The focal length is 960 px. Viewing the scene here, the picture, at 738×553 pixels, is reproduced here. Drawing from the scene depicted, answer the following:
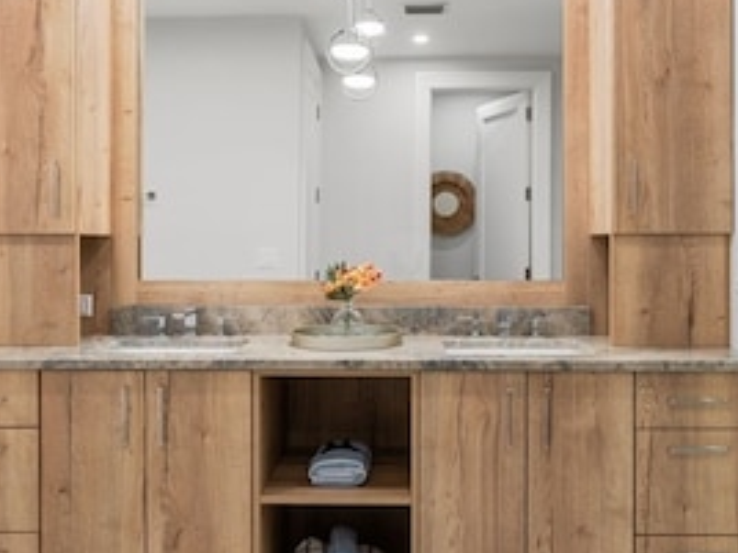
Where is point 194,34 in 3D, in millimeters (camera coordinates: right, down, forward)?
(-607, -847, 3314)

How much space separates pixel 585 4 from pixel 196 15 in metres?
1.34

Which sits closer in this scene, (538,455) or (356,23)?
(538,455)

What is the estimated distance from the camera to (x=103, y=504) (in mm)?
2758

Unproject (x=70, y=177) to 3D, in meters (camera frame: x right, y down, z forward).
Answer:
(-0.94, -0.32, 3.02)

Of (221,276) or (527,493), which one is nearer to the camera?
(527,493)

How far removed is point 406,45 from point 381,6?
0.51 ft

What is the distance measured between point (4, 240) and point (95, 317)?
17.1 inches

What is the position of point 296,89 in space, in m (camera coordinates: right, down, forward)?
(-0.25, -0.65, 3.29)

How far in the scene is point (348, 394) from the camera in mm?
3270

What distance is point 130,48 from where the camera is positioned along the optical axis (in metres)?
3.33

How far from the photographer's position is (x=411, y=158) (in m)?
3.30

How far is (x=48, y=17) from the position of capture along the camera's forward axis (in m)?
2.99

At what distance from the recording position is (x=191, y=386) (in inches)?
108

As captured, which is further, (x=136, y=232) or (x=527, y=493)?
(x=136, y=232)

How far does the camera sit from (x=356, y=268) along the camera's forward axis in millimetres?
3242

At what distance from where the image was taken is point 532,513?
8.84 feet

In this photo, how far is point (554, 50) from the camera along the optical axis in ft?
10.5

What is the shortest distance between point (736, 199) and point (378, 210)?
3.85 ft

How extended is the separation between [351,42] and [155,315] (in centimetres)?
116

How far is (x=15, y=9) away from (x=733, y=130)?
226cm
